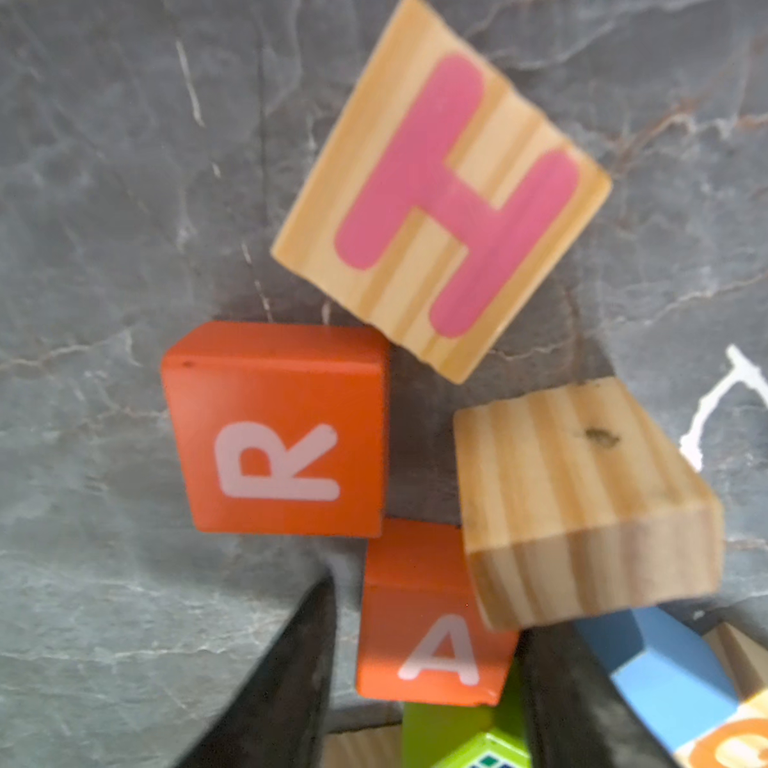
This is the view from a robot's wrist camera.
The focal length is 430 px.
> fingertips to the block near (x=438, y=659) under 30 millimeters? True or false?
True.
